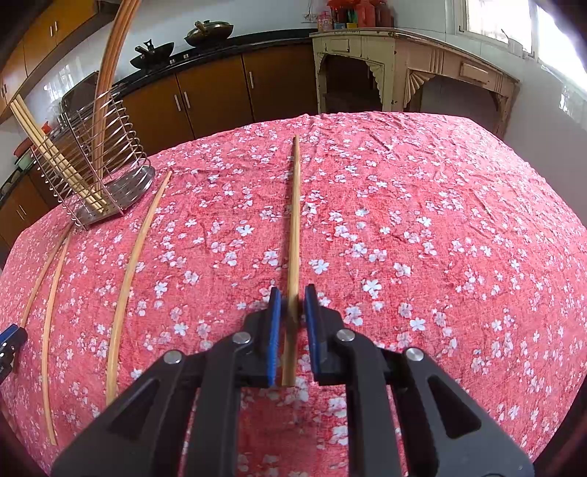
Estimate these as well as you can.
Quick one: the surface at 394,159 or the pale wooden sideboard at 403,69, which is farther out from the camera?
The pale wooden sideboard at 403,69
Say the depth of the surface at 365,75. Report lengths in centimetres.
104.6 centimetres
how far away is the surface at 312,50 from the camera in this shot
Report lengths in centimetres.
89.3 centimetres
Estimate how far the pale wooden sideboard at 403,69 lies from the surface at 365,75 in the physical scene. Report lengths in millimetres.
837 millimetres
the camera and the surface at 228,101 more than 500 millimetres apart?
Yep
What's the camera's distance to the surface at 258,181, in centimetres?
19.8 centimetres
